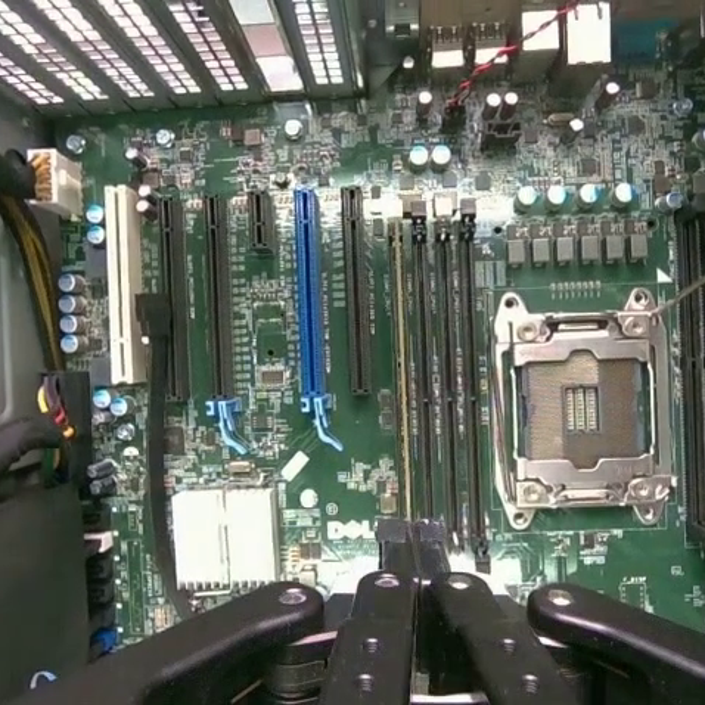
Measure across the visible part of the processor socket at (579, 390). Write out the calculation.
True size: about 8.4 cm
Edges: (577, 313), (584, 507)
Size in pixels = sqrt((584 - 577)^2 + (507 - 313)^2) = 194 px
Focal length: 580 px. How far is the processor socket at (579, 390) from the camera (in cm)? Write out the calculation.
Depth = focal length * true size / size in pixels = 580 * 8.4 / 194 = 25.1 cm
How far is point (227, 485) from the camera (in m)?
0.262
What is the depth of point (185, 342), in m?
0.261
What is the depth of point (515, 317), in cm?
25.5
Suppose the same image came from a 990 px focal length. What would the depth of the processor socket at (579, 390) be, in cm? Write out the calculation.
Depth = focal length * true size / size in pixels = 990 * 8.4 / 194 = 42.9 cm
